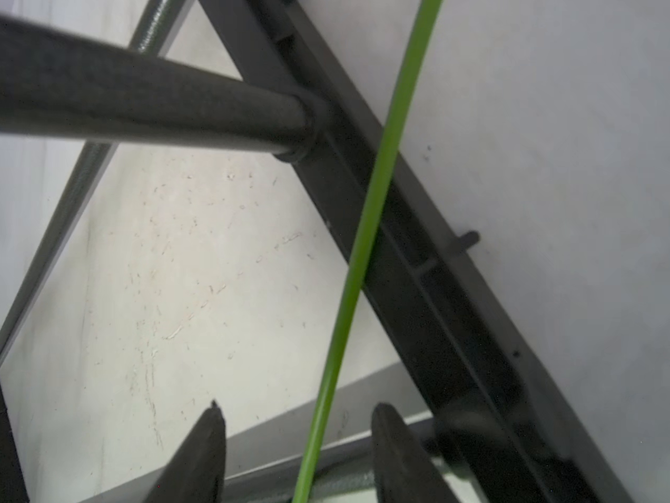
Operator: Depth reading at point (234,408), in mm? Digits only.
Robot: 176
Operator: What's the distance to point (474,310) from the camera position, in mm? Digits only.
Robot: 93
Operator: Point (451,152) vs point (214,210), which is nearer the lens?
Robot: point (451,152)
Operator: Please determine whether point (669,309) is closer to the camera than point (287,413).
Robot: yes
Operator: Report the depth value at point (348,15). Report lengths in mm. Digits only.
Robot: 115
